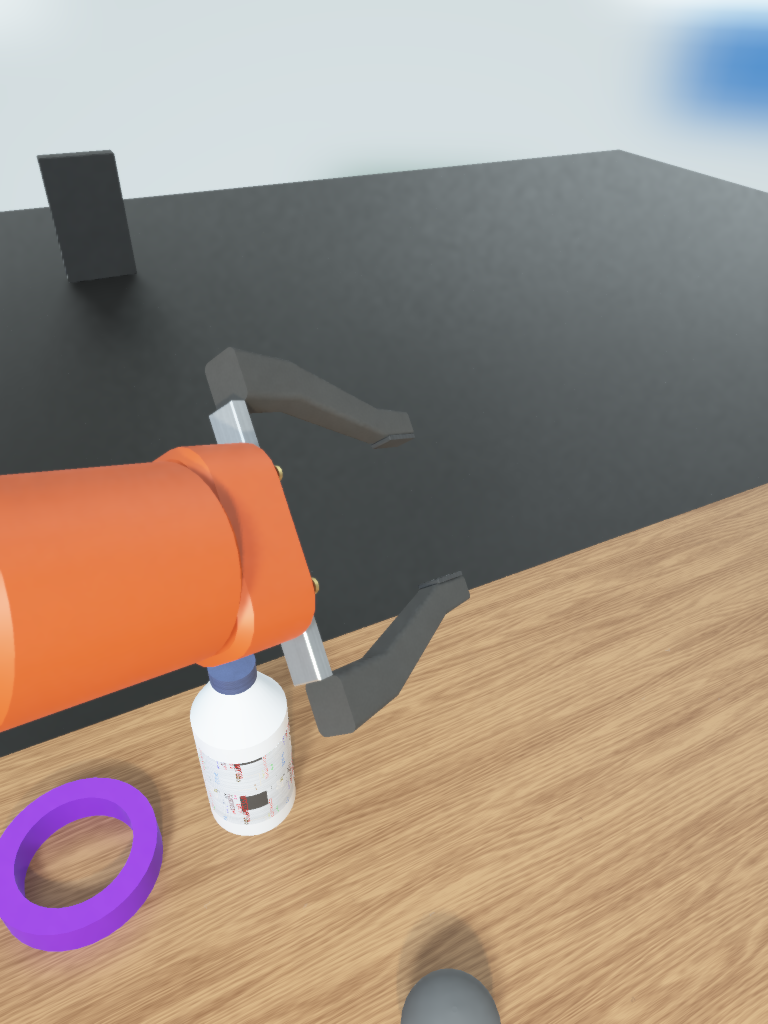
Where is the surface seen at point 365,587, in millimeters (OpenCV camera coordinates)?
(-42, 173, 1652)

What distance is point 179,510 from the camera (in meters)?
0.166

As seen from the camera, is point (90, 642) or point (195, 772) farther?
point (195, 772)

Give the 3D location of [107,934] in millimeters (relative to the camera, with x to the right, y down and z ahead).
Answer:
(-178, 273, 465)

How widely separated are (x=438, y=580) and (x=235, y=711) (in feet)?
0.799

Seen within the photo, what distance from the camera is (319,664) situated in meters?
0.208

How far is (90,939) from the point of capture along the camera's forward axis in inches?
18.04

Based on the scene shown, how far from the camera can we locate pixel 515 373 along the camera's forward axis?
2521 millimetres

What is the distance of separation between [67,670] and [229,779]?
366 millimetres

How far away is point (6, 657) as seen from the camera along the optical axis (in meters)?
0.133

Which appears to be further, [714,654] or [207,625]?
[714,654]

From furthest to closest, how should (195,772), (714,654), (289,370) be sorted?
1. (714,654)
2. (195,772)
3. (289,370)

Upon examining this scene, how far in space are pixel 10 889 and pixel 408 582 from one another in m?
1.242

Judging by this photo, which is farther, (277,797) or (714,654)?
(714,654)

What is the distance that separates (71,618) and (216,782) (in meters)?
0.384

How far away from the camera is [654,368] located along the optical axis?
2.573 m

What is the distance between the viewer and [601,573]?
0.751m

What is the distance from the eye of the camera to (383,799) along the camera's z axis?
545 millimetres

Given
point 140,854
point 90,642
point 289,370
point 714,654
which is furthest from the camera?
point 714,654

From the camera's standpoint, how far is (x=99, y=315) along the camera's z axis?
285.3cm

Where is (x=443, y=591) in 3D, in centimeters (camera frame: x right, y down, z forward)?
(2.2, 2.9, 26.4)

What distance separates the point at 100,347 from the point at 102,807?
2400mm

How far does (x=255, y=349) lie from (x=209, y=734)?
2325 millimetres
